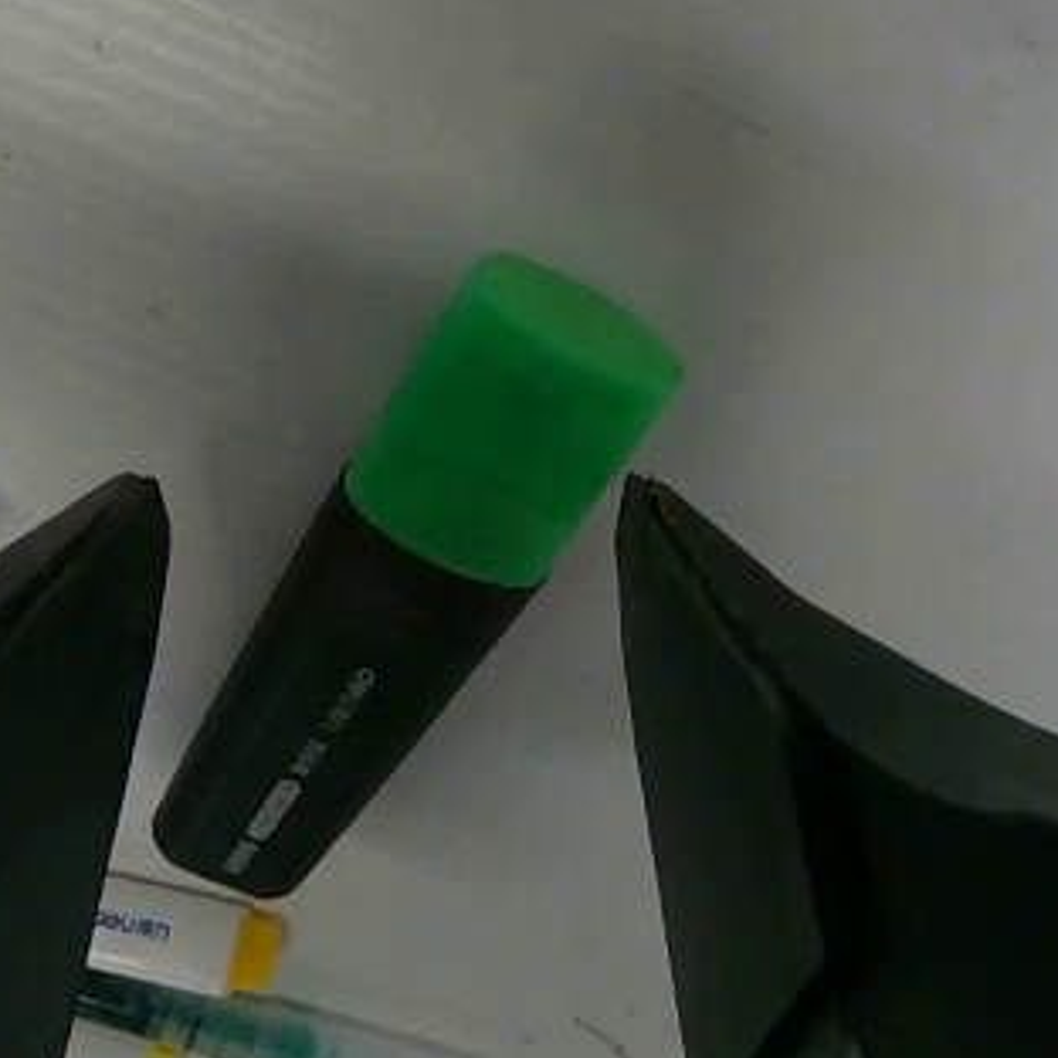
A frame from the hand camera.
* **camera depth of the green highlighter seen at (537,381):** 14.2 cm
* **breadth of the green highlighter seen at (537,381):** 2.6 cm
